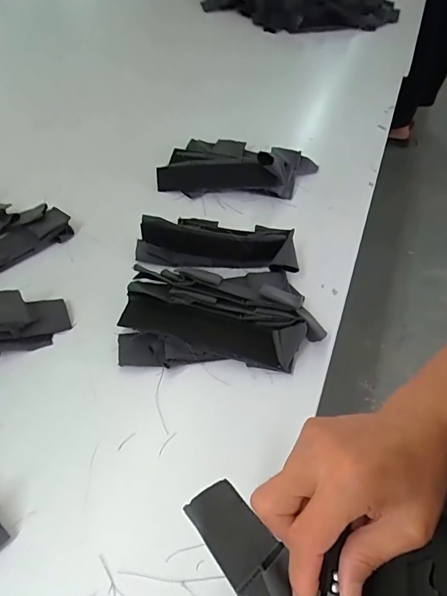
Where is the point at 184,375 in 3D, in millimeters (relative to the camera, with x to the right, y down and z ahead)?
(-42, 83, 437)

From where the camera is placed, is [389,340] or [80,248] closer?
[80,248]

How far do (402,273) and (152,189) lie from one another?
3.954ft

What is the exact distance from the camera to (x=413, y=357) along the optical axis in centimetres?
143.3

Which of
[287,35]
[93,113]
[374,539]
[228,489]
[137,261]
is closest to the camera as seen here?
[374,539]

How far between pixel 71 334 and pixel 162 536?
0.771 ft

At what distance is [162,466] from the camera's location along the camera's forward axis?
0.380 metres

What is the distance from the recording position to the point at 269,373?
0.446 metres

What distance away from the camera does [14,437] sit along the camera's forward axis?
38.8 centimetres

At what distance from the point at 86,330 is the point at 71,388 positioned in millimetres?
72

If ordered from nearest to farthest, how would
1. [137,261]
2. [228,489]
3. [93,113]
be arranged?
[228,489] → [137,261] → [93,113]

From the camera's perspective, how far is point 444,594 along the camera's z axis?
0.259m

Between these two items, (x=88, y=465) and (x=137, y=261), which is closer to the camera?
(x=88, y=465)

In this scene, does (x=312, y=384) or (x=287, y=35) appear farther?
(x=287, y=35)

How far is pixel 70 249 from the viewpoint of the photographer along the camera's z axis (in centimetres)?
56.9

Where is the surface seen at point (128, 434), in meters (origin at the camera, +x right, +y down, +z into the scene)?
(-0.092, 0.131, 0.397)

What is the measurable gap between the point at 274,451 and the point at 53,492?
20.1cm

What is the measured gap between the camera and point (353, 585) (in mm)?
204

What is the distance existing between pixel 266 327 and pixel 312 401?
9.3 cm

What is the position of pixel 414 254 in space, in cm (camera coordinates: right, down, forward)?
(73.6, -16.8, 158.7)

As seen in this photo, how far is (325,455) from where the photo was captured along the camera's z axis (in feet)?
0.687

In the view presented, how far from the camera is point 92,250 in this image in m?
0.572

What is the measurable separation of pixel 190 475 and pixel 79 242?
0.356 metres
